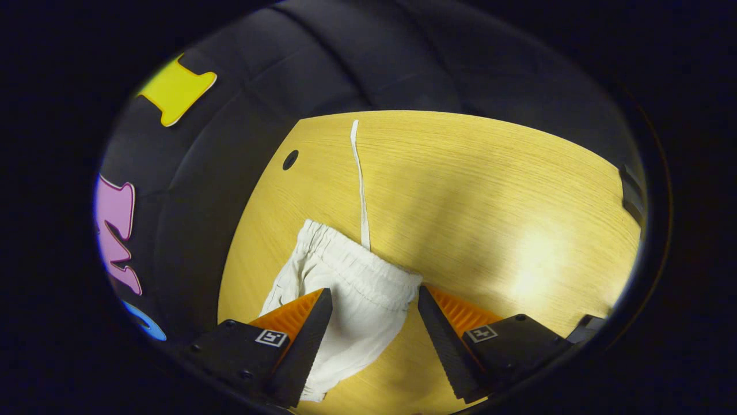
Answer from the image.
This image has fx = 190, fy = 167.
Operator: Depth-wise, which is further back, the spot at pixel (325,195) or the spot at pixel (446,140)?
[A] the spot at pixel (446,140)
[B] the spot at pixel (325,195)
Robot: [B] the spot at pixel (325,195)
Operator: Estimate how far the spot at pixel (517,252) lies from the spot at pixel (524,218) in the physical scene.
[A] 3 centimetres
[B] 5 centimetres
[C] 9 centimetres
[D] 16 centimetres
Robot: [A] 3 centimetres
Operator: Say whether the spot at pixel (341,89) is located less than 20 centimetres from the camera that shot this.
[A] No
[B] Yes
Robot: [A] No
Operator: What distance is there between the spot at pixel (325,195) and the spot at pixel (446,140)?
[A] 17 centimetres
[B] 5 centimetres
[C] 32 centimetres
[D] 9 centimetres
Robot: [A] 17 centimetres
